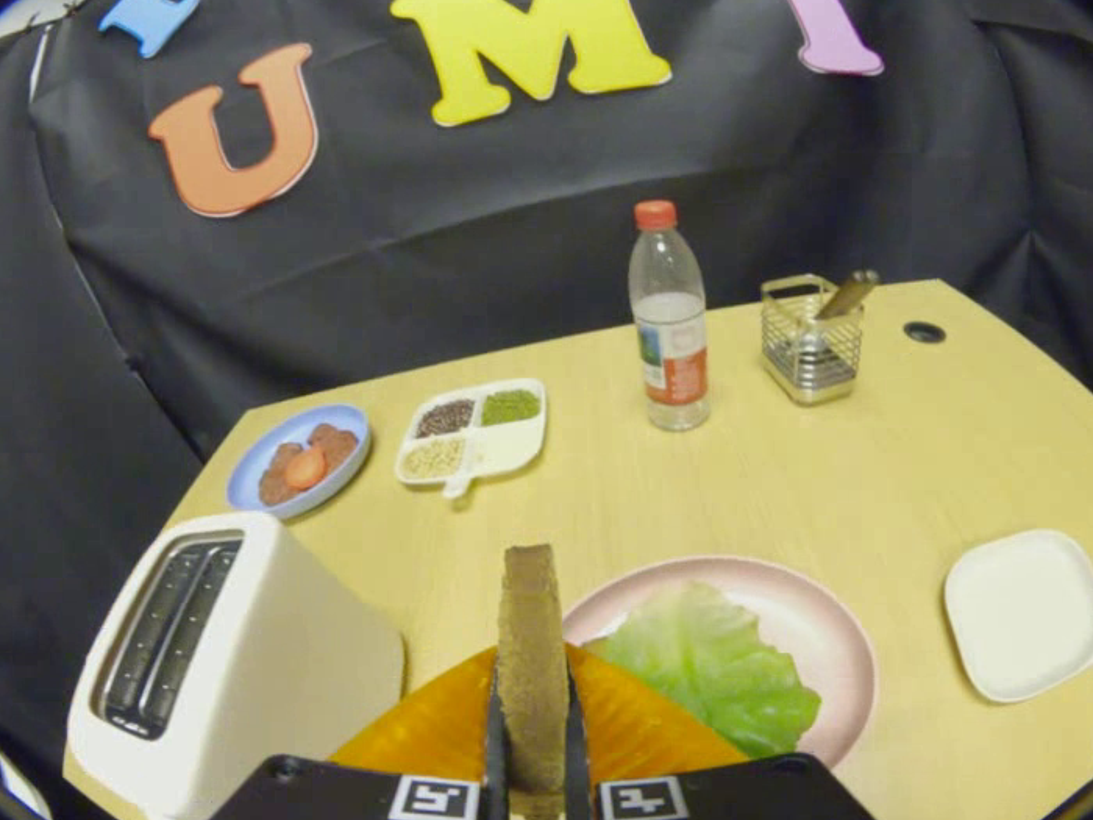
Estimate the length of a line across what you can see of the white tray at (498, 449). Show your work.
Real size ≈ 17.1 cm
Opposite edges: (393, 459), (546, 421)
Size in the image = √((546 − 393)² + (459 − 421)²) = 158 px
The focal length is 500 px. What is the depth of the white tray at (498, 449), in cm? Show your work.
Distance = focal length × real size / size in the image = 500 × 17.1 / 158 = 54.1 cm
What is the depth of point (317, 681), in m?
0.208
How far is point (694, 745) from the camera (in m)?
0.082
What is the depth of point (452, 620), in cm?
34.9
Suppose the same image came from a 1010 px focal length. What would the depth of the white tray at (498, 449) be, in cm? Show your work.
Distance = focal length × real size / size in the image = 1010 × 17.1 / 158 = 109.3 cm
